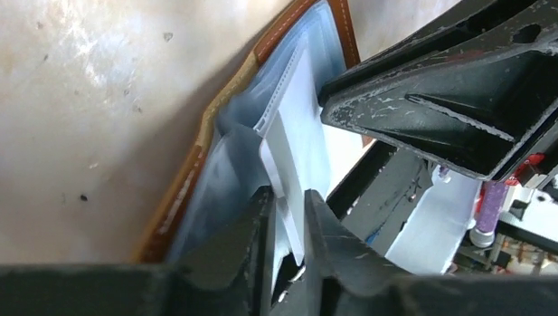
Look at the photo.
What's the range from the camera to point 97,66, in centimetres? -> 9.9 cm
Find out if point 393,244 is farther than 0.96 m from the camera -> no
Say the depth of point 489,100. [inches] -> 6.2 in
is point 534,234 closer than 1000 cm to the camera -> yes
